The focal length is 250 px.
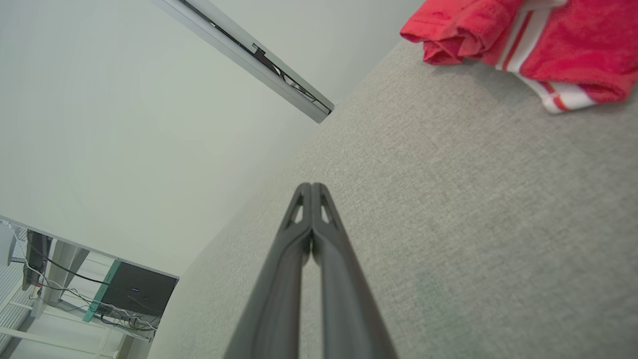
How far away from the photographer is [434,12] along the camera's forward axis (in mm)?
195

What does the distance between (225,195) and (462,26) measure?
2.742 feet

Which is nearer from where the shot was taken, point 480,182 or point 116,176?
point 480,182

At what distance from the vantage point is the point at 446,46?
0.18m

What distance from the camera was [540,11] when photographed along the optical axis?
12.5cm

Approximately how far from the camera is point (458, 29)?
0.14 m

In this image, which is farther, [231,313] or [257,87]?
[257,87]

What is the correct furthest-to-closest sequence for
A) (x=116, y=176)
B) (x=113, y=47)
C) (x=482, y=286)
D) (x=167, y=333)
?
(x=116, y=176) > (x=113, y=47) > (x=167, y=333) > (x=482, y=286)

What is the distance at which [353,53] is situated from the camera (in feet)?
1.99

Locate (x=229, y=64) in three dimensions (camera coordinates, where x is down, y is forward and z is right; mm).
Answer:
(-281, 606, -219)

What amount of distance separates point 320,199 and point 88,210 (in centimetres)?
112.8

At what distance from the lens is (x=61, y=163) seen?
737 mm

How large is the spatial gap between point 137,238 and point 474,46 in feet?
3.89

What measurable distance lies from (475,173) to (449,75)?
0.10 metres

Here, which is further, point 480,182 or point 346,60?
point 346,60

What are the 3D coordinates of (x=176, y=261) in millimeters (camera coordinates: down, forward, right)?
(350, 1064, -611)

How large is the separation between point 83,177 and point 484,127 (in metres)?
1.06

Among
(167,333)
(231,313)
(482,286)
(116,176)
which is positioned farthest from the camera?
(116,176)

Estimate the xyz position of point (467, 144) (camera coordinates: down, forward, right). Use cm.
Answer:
(-2.2, 16.2, 9.5)

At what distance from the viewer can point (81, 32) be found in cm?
53.6

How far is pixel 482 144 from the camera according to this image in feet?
0.51

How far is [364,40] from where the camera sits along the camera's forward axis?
1.934ft

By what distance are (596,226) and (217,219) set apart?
965 mm
